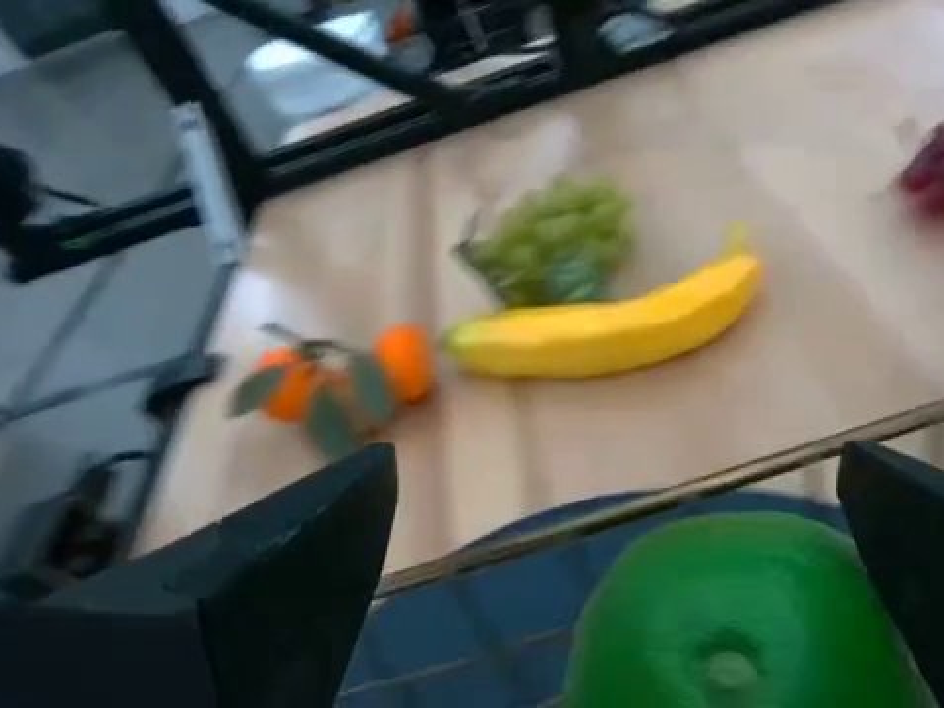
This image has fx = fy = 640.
Side of the green apple near 740,614 with respect to the end effector: left or right?
Answer:
right
